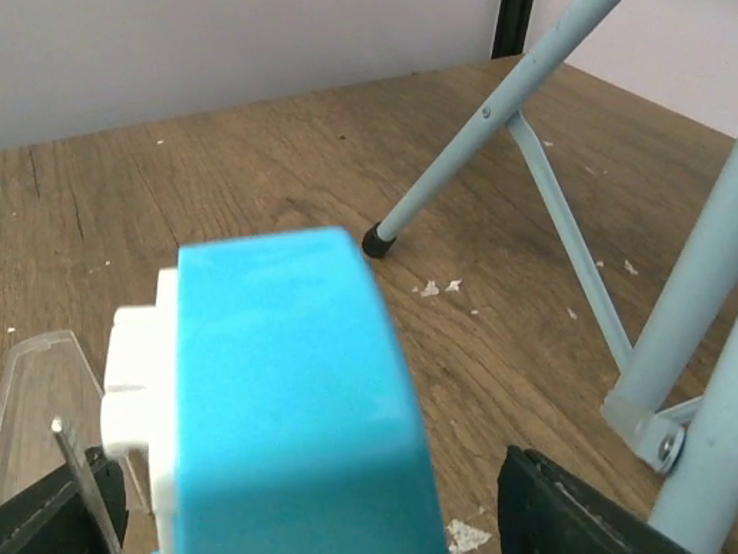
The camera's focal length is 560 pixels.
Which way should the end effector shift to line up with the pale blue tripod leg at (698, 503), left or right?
Right
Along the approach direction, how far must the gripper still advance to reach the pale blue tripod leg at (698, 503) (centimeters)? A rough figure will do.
About 1 cm
